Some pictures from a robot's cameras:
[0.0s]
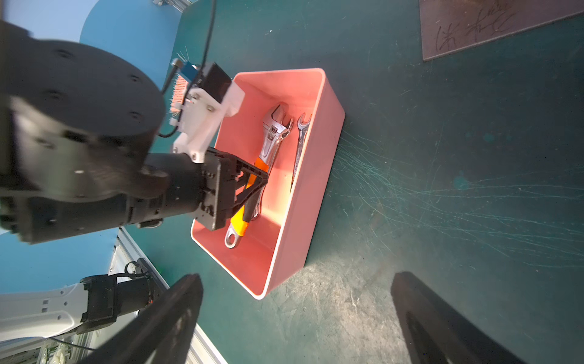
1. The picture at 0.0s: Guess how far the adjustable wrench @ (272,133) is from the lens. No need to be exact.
It's about 13 in away.
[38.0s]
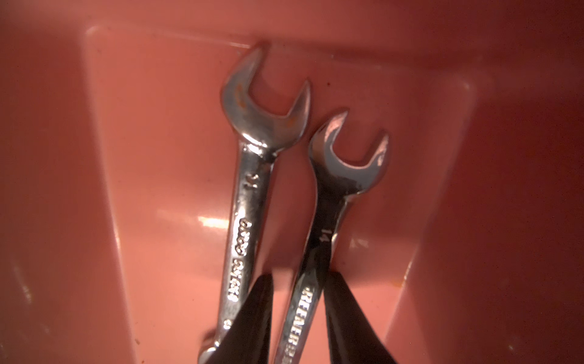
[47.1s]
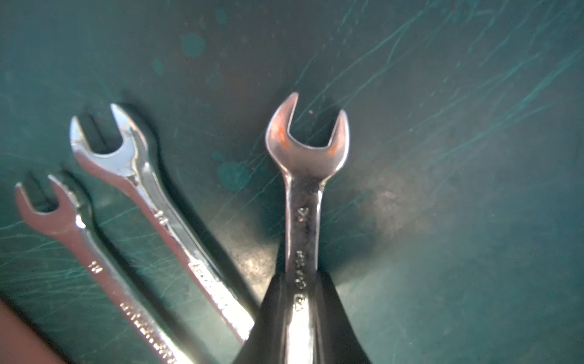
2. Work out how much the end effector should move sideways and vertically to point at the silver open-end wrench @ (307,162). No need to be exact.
0 in to the right and 2 in up, then it's aligned.
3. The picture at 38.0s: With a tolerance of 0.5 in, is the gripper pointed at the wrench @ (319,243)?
no
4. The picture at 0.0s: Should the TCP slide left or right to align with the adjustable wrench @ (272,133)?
For the adjustable wrench @ (272,133), it's left.
